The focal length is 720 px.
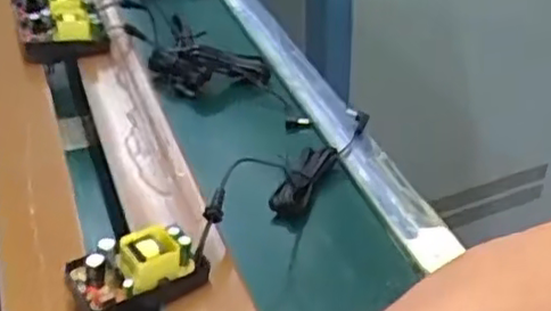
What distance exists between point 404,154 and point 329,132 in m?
0.813

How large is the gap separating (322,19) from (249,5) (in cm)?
38.4

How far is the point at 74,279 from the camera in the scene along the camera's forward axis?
38.9 cm

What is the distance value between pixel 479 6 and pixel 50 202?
81.8 centimetres

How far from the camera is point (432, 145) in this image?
53.63 inches

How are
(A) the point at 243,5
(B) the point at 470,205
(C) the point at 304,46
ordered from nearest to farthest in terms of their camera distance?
(A) the point at 243,5, (C) the point at 304,46, (B) the point at 470,205

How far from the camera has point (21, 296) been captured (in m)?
0.407

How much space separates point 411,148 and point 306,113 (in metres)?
0.764

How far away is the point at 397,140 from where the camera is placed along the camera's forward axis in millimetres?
1337

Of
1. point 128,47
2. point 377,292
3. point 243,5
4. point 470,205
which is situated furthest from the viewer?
point 470,205

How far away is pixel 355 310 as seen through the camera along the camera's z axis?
0.484 m

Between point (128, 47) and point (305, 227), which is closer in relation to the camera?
point (305, 227)

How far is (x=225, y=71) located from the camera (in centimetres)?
67.9

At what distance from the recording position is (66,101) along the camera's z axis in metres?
0.635

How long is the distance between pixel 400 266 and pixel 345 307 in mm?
46

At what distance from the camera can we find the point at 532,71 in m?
1.273

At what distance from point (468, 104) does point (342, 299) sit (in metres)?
0.880

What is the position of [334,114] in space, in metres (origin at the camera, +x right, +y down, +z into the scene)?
(0.050, -0.035, 0.602)

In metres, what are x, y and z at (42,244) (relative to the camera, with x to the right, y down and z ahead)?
(-0.139, 0.053, 0.437)

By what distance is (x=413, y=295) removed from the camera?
1.149 feet

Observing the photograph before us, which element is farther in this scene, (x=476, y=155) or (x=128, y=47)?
(x=476, y=155)

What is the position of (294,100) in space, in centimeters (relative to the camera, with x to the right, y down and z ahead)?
(1.7, -4.9, 64.0)

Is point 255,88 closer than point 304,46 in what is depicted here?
Yes
